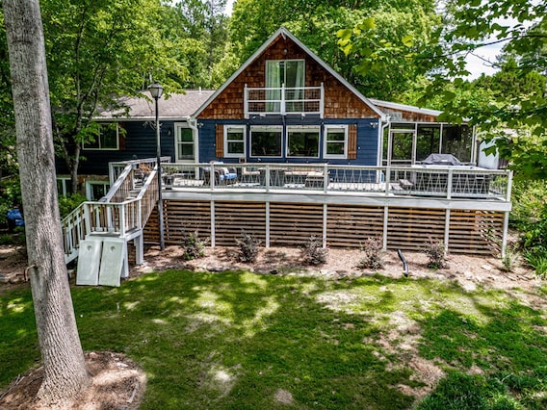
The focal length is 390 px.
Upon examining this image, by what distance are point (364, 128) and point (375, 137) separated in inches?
19.2

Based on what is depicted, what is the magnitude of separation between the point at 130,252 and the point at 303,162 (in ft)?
22.8

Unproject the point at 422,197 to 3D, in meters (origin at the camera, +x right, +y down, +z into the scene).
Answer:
(4.02, -0.19, 10.53)

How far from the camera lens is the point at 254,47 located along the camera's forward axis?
22997 millimetres

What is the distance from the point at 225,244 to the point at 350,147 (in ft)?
19.3

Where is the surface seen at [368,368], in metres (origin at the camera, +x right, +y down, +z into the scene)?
(1.34, 2.31, 5.51)

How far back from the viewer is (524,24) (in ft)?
13.6

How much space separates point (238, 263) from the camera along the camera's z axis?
10166 millimetres

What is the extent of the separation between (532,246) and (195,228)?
9.52m

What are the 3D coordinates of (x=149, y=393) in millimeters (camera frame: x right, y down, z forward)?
(-1573, 2394, 4992)

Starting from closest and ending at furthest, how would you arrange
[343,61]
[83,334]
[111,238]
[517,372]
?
[517,372] < [83,334] < [111,238] < [343,61]

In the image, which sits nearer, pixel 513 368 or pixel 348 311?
pixel 513 368

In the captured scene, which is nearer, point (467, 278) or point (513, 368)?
point (513, 368)

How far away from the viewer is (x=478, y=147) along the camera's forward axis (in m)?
19.6

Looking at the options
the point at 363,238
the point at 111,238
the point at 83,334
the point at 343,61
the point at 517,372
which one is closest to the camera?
the point at 517,372

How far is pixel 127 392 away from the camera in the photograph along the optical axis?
16.3 feet

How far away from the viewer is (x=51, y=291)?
4.74m

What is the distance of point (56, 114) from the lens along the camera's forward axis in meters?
13.1

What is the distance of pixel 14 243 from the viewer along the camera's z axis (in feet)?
39.7

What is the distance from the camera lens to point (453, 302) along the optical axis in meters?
7.74

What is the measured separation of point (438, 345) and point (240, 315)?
11.2ft

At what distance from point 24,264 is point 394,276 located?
30.8ft

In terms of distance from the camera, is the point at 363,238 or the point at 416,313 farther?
the point at 363,238
